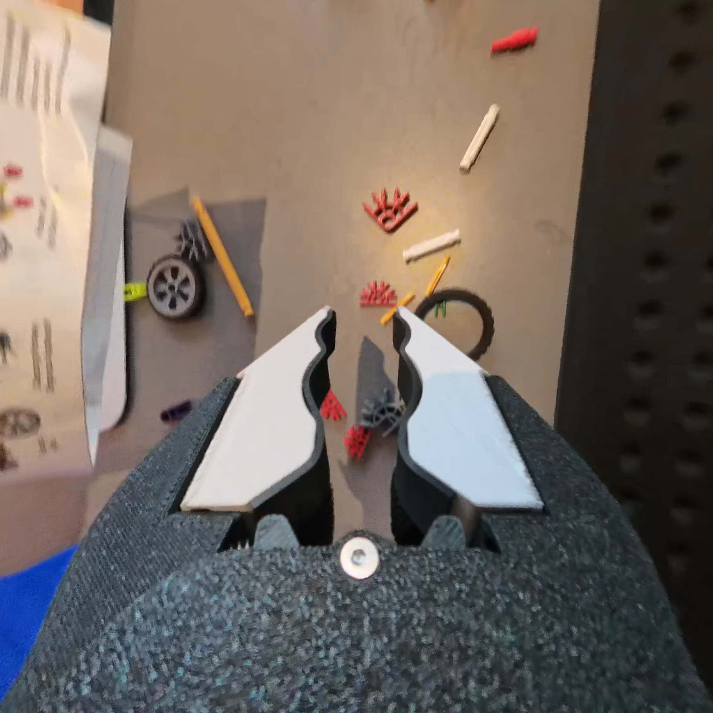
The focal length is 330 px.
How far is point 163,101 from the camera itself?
22.8 cm

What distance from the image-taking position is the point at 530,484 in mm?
66

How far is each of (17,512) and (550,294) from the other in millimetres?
441

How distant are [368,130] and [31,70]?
0.484 feet

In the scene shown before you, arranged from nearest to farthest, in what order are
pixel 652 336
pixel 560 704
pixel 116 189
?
pixel 560 704, pixel 652 336, pixel 116 189

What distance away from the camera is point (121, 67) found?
0.234 m

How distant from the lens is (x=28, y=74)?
0.113m

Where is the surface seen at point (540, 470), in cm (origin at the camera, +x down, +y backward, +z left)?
(2.4, -6.8, -3.8)

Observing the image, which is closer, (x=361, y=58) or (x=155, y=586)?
(x=155, y=586)

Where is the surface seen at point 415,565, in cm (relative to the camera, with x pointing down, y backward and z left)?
(3.2, -5.1, -0.9)

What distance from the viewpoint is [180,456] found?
0.241 ft

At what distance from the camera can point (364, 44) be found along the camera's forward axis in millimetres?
190

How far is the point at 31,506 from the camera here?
0.289m

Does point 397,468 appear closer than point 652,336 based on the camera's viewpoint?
Yes

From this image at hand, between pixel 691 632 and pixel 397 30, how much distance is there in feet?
1.123

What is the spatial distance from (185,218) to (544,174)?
227mm

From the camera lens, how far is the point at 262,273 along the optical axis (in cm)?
21.9

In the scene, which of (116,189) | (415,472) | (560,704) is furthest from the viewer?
(116,189)

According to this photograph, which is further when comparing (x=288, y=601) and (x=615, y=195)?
(x=615, y=195)

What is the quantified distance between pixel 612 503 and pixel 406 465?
0.128 feet

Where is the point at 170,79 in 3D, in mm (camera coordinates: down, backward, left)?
(-190, -225, 127)

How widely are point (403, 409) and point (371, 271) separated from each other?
86 millimetres

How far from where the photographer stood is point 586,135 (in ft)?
0.529
